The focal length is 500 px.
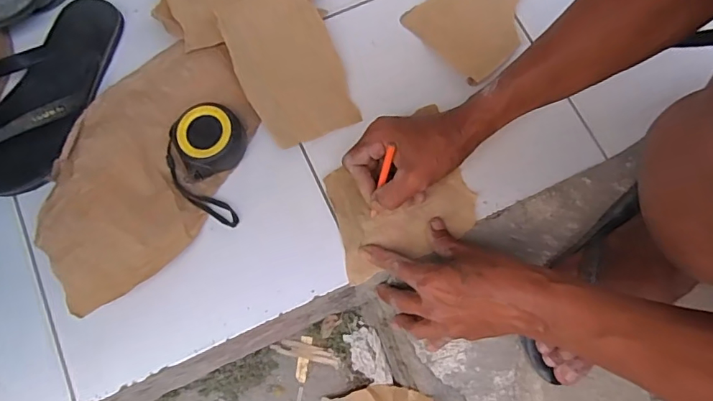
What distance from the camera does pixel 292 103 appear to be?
557 millimetres

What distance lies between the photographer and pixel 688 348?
317 mm

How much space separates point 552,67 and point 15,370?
583mm

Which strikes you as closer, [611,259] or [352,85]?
[611,259]

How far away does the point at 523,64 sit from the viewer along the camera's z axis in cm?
44.4

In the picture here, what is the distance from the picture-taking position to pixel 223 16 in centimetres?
54.5

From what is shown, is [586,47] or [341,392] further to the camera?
[341,392]

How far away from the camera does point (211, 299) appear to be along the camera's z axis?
1.701 feet

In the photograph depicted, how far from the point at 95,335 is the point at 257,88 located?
0.301 metres

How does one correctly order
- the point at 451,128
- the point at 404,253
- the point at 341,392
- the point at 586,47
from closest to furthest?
1. the point at 586,47
2. the point at 451,128
3. the point at 404,253
4. the point at 341,392

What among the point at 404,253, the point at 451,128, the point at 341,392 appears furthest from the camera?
the point at 341,392

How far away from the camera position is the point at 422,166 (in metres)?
0.473

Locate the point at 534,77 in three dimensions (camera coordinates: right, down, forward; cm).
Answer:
(15.8, -10.9, 44.3)

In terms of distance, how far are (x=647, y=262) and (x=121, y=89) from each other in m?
0.571

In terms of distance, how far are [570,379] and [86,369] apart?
1.604ft

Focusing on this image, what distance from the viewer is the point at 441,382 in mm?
552

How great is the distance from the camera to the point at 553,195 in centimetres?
54.7

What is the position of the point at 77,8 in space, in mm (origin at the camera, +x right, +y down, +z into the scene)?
(-323, -223, 587)

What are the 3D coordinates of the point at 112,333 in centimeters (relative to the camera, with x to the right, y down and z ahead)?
(-24.2, 13.2, 50.4)

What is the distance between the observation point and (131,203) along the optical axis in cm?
51.5

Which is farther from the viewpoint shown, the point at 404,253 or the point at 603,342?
the point at 404,253

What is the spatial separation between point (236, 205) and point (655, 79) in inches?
19.22

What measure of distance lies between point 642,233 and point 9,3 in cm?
71.5
